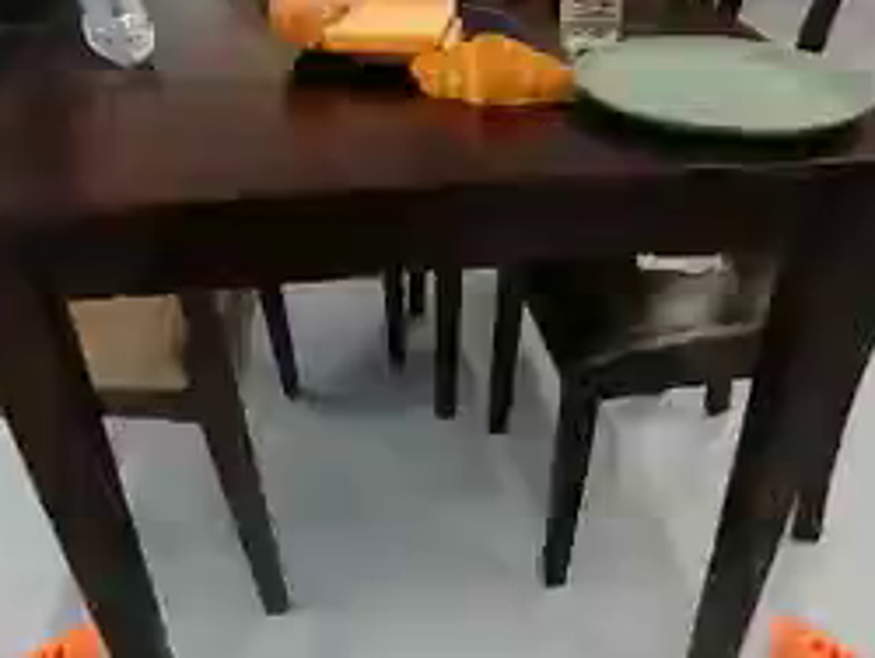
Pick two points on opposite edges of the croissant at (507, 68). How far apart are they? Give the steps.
True span ~ 13.0 cm
Opposite edges: (414, 68), (568, 68)
Span in the image = 568 - 414 = 154 px
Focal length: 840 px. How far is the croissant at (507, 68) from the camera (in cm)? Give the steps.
Distance from the camera = focal length * true span / span in the image = 840 * 13.0 / 154 = 70.9 cm
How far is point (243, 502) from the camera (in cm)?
103.9
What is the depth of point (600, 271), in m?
1.07
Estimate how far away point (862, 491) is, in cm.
138.3
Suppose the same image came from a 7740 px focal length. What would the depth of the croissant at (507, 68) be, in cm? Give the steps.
Distance from the camera = focal length * true span / span in the image = 7740 * 13.0 / 154 = 653.4 cm
